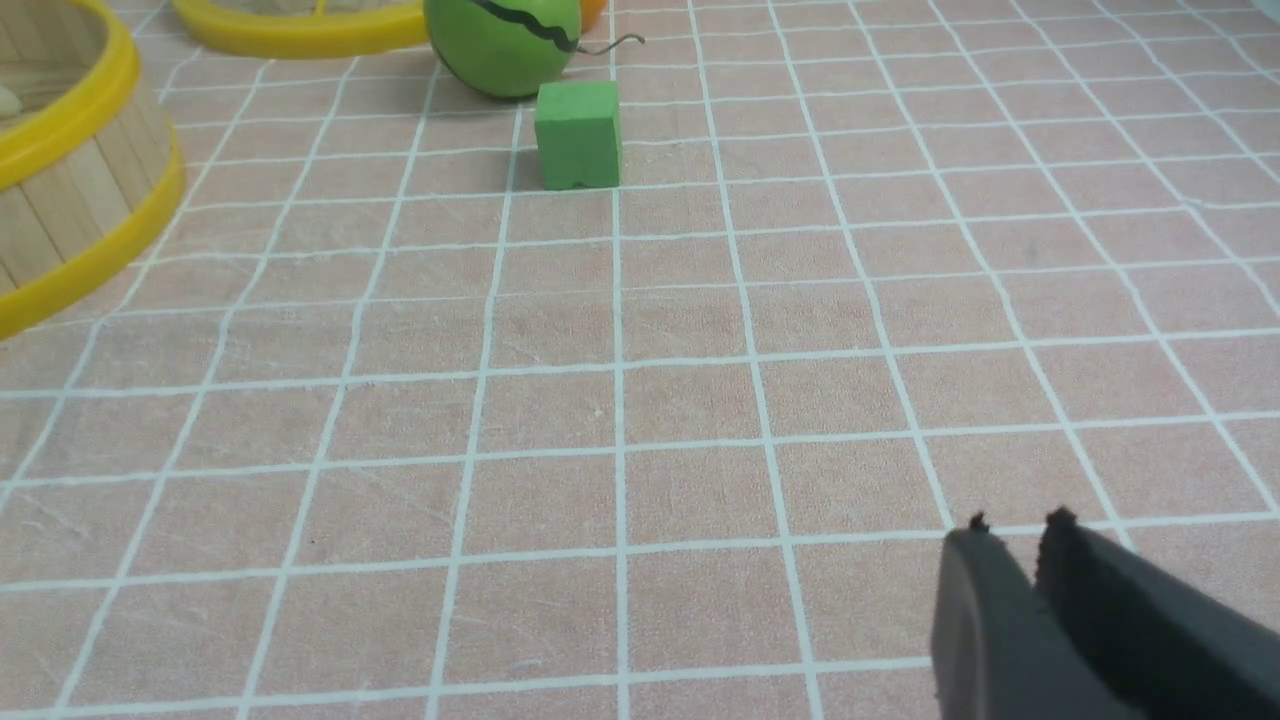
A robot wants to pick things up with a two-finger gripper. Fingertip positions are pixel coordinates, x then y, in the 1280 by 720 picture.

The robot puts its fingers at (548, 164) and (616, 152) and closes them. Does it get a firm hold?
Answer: No

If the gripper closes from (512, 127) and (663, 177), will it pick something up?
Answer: Yes

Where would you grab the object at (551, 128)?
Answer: [[520, 155], [643, 152]]

